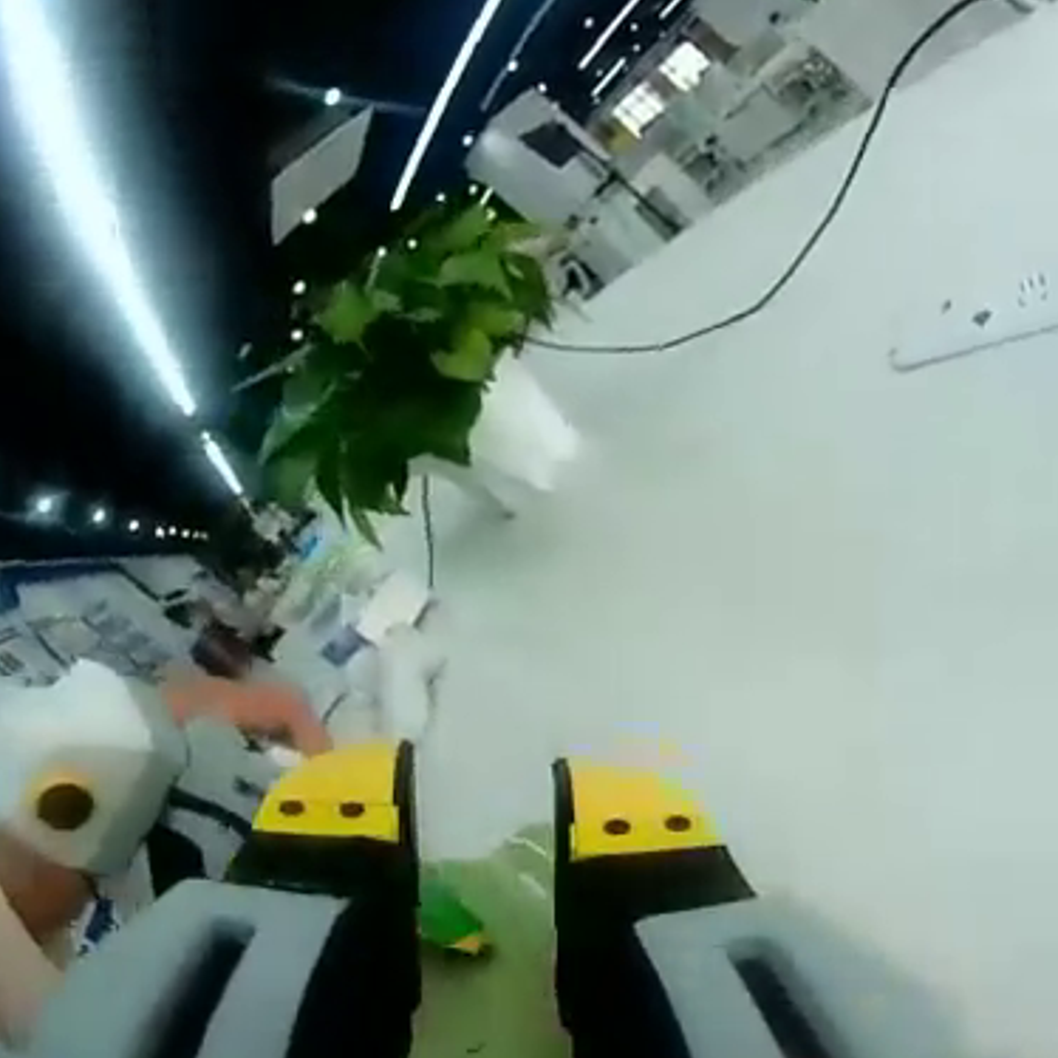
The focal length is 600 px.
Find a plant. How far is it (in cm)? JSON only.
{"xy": [386, 377], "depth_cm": 52.4}
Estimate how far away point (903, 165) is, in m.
0.418
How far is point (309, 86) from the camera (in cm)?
311.7
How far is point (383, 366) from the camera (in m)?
0.519
